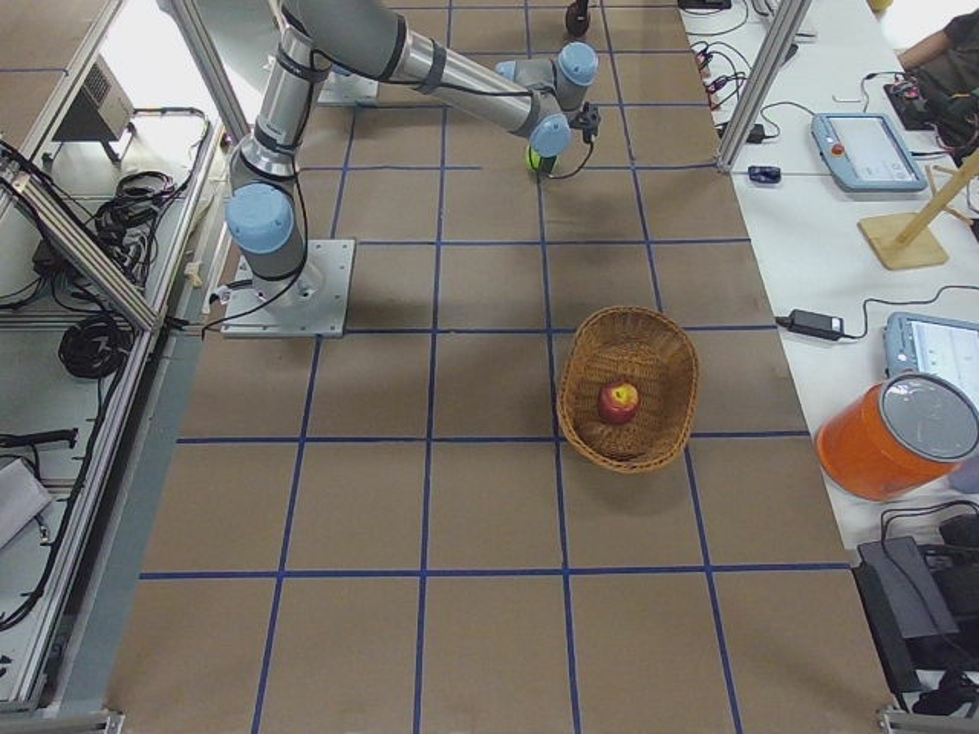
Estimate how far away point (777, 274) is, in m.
1.350
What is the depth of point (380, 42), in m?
0.796
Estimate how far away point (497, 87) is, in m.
0.928
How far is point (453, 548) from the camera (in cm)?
96.6
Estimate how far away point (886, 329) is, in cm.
123.1
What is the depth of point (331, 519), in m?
0.993
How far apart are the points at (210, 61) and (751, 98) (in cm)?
114.7
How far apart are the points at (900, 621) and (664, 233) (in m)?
0.858
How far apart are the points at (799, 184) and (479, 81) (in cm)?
103.1
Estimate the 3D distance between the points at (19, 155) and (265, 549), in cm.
125.1
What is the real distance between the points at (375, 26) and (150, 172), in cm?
201.6
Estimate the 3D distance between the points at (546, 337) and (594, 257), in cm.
24.1
